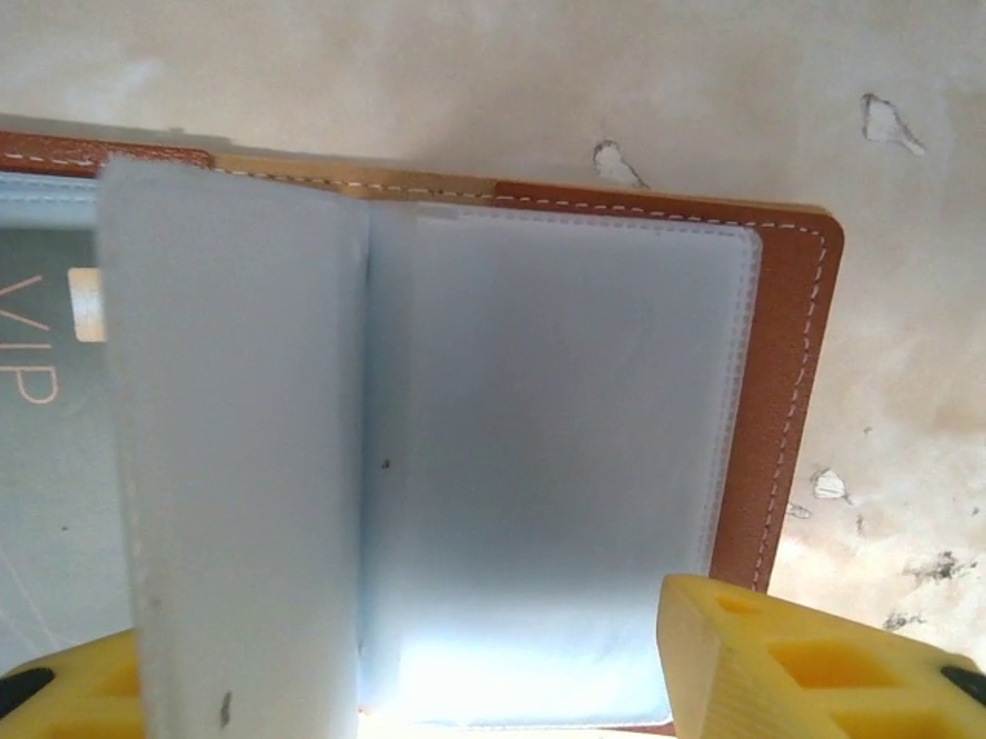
Input: How far is the VIP card seen at (39, 371) laterally from where the fingertips are, in mm? A rough figure will do. Write numbers in words.
Output: Left by seventy-one millimetres
Input: How far is the empty-looking sleeve seen at (555, 464) laterally from where the fingertips are, in mm? A rough figure will do. Write numbers in words.
Output: Right by ten millimetres
Input: Ignoring left-right and up-down, how far ahead of the fingers along the gripper's axis is the empty-looking sleeve seen at (555, 464), in mm? A rough figure will do. Write numbers in words.
Output: Fourteen millimetres
